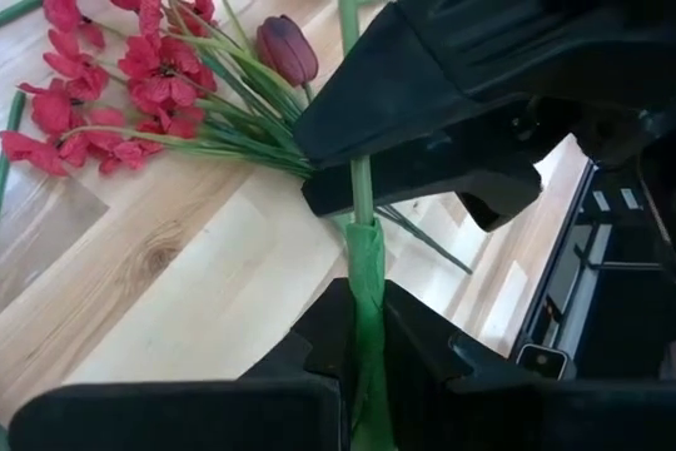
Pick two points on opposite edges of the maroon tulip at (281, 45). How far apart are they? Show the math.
Actual size ≈ 4.5 cm
Edges: (261, 25), (313, 77)
Size in the image = √((313 - 261)² + (77 - 25)²) = 74 px
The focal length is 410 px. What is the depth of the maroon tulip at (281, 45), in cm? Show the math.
Distance from the camera = focal length × actual size / size in the image = 410 × 4.5 / 74 = 24.9 cm
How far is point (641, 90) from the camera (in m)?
0.09
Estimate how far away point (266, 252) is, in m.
0.27
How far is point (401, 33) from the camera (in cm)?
9.0
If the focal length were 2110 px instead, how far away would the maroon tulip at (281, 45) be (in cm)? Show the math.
Distance from the camera = focal length × actual size / size in the image = 2110 × 4.5 / 74 = 128.3 cm
